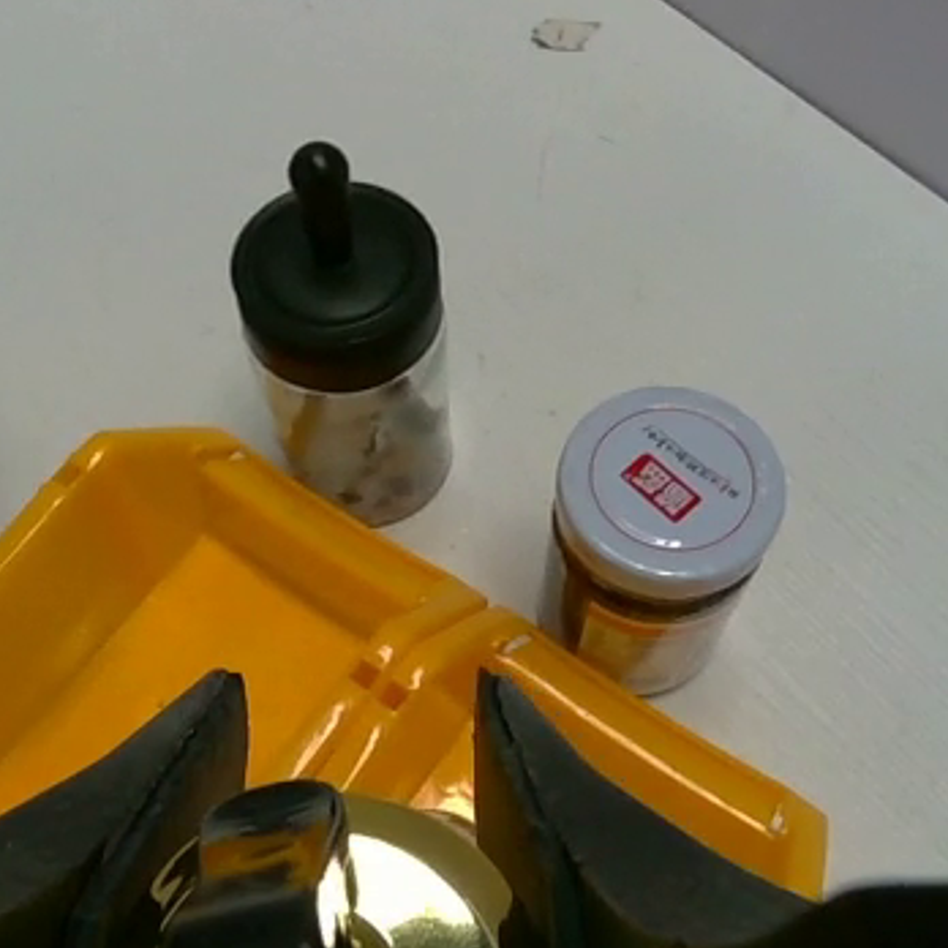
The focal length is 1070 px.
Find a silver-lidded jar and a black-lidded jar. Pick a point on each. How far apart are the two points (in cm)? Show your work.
Silver-lidded jar: at (671, 480), depth ≈ 28.9 cm
Black-lidded jar: at (339, 257), depth ≈ 30.3 cm
Gap across the image ≈ 11.2 cm
Depth gap = 30.3 - 28.9 = 1.4 cm
Straight-line distance = √(gap across the image² + depth gap²) = √(11.2² + 1.4²) = 11.3 cm
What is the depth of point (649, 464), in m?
0.291
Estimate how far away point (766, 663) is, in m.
0.365
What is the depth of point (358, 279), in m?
0.304
